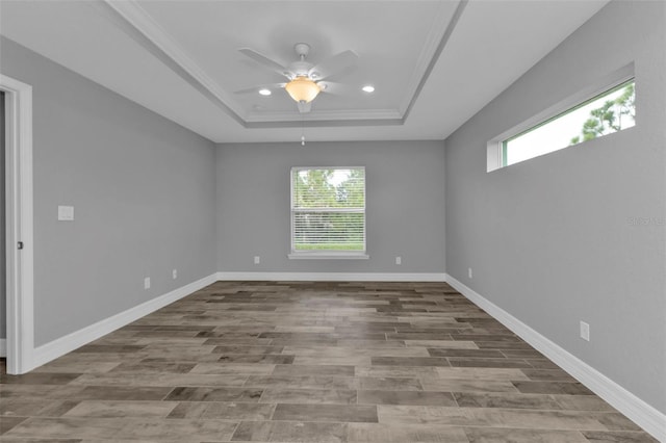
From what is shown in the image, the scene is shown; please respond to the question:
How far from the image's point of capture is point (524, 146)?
3.17 m

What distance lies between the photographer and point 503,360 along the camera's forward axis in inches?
99.7

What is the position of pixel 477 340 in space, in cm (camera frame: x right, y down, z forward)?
(132, 109, 294)

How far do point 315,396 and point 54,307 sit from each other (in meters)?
2.30

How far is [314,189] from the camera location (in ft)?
18.6

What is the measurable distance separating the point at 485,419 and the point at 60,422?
2.39 metres

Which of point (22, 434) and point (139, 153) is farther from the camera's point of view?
point (139, 153)

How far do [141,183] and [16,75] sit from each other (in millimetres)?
1529

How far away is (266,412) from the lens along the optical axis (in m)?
1.89

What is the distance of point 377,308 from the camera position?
3982 millimetres

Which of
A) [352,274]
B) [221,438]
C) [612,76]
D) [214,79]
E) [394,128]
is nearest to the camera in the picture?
[221,438]

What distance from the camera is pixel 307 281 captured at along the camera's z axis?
5605 millimetres

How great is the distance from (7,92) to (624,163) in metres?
4.12

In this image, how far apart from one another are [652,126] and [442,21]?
1.49 metres

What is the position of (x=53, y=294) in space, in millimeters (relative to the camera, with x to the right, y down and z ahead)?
(-2291, 602, 2637)

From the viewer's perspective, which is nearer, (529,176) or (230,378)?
(230,378)

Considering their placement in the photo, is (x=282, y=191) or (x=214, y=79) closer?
(x=214, y=79)

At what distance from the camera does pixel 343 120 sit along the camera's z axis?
184 inches

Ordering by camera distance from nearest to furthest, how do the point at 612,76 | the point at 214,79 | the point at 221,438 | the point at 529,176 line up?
the point at 221,438, the point at 612,76, the point at 529,176, the point at 214,79

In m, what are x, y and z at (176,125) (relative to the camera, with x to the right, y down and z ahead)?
(-2.16, -1.33, 4.44)

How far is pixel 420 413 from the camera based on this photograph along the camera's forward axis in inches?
73.7

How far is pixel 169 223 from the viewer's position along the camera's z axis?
431cm

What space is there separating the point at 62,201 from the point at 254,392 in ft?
7.48
